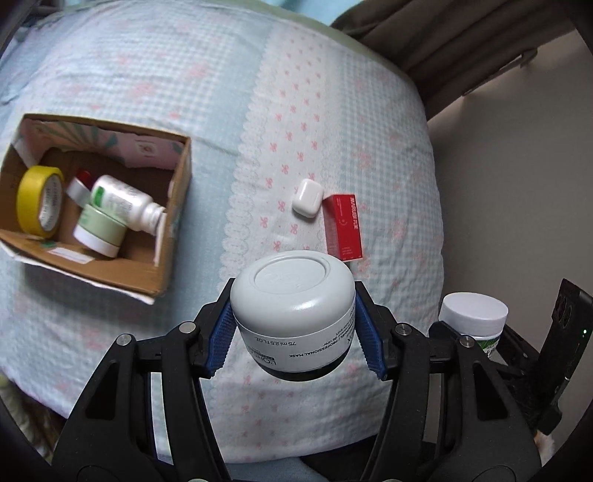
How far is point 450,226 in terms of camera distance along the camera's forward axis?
2.045ft

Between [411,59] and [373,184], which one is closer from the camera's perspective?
[373,184]

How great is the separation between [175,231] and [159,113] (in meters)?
0.20

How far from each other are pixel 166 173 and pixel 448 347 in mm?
345

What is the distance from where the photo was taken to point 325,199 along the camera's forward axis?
358mm

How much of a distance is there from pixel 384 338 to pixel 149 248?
29.3cm

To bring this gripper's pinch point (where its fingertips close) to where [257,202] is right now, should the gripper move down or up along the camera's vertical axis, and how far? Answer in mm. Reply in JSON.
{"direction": "up", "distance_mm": 70}

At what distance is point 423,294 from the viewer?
439 mm

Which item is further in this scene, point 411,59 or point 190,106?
point 411,59

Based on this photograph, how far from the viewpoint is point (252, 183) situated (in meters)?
0.33

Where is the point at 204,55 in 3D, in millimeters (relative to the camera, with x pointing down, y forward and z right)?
(-329, 319, -177)

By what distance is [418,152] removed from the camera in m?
0.50

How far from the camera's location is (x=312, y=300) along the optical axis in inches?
3.44

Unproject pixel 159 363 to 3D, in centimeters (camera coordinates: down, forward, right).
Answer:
(5.1, 6.3, -5.2)

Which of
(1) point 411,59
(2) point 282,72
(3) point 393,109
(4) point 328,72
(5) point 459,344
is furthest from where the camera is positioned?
(1) point 411,59

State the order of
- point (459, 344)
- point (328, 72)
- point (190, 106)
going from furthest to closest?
point (328, 72) → point (190, 106) → point (459, 344)

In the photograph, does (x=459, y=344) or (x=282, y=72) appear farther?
(x=282, y=72)

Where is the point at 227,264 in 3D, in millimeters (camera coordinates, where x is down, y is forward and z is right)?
(52, 305, -97)

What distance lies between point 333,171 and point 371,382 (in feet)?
1.35

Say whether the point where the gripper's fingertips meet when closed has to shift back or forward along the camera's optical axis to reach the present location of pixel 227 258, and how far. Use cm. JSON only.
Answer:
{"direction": "forward", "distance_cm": 17.6}

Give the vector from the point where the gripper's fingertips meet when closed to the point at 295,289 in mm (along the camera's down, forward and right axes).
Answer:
(-8, -37, 0)

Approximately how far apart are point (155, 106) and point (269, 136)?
0.668 ft

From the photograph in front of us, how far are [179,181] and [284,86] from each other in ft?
0.95

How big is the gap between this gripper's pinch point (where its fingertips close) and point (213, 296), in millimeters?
206

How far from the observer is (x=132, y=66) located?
0.852ft

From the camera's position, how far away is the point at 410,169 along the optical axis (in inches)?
18.63

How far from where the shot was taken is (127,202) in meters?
0.22
